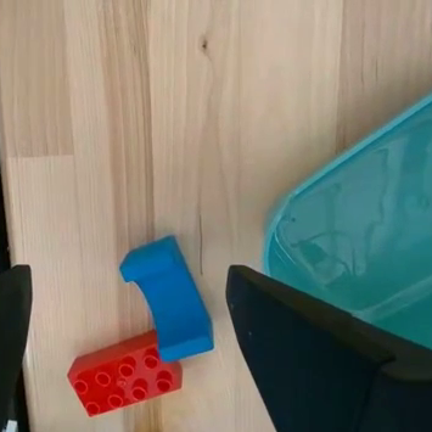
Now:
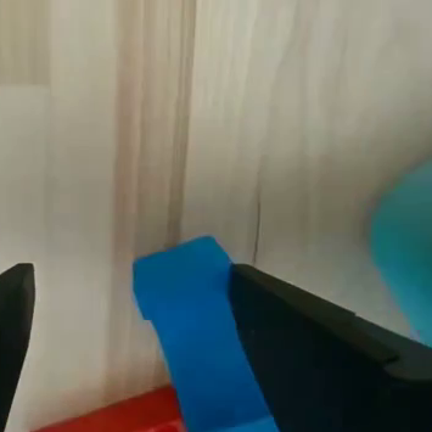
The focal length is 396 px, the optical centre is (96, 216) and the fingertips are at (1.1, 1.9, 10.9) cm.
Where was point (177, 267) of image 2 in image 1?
[149, 253]
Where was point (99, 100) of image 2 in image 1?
[100, 158]
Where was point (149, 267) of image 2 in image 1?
[137, 255]
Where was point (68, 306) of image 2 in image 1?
[93, 280]
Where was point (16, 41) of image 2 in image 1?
[54, 131]
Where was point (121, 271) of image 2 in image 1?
[121, 259]
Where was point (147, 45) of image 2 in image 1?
[125, 122]
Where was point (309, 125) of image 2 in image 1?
[224, 164]
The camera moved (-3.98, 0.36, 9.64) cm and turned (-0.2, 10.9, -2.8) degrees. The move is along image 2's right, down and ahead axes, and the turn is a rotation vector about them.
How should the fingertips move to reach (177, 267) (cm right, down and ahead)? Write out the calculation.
In image 1: (149, 253)
Lens distortion: small
Corrected for the turn = (149, 253) rotated by (0.2, -10.9, 2.8) degrees = (72, 252)
Disparity in x = 72 − 177 = -105 px
Pixels from centre = 72 − 96 = -24 px
Depth = (focal length × move right − pixels from centre × move ahead) / disparity = (396 × (-3.98) − (-24) × 9.64) / (-105) = (-1576.08 − (-231.36)) / (-105) = -1344.72 / (-105) = 12.8 cm
Right of the camera = (x − centre x) × depth / focal length = (177 − 96) × 12.8 / 396 = 2.6 cm
Down from the camera = (y − centre y) × depth / focal length = (267 − 216) × 12.8 / 396 = 1.6 cm
Offset = (right, down, depth) − fingertips = (2.6, 1.6, 12.8) − (1.1, 1.9, 10.9) = (1.5, -0.3, 1.9) cm
Would the fingertips close on that exact spot? no
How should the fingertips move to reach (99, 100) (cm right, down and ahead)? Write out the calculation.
In image 1: (100, 158)
Lens distortion: small
Corrected for the turn = (100, 158) rotated by (0.2, -10.9, 2.8) degrees = (27, 154)
Disparity in x = 27 − 99 = -72 px
Pixels from centre = 27 − 96 = -69 px
Depth = (focal length × move right − pixels from centre × move ahead) / disparity = (396 × (-3.98) − (-69) × 9.64) / (-72) = (-1576.08 − (-665.16)) / (-72) = -910.92 / (-72) = 12.7 cm
Right of the camera = (x − centre x) × depth / focal length = (99 − 96) × 12.7 / 396 = 0.1 cm
Down from the camera = (y − centre y) × depth / focal length = (100 − 216) × 12.7 / 396 = -3.7 cm
Offset = (right, down, depth) − fingertips = (0.1, -3.7, 12.7) − (1.1, 1.9, 10.9) = (-1.0, -5.6, 1.8) cm
Would the fingertips close on that exact spot? no
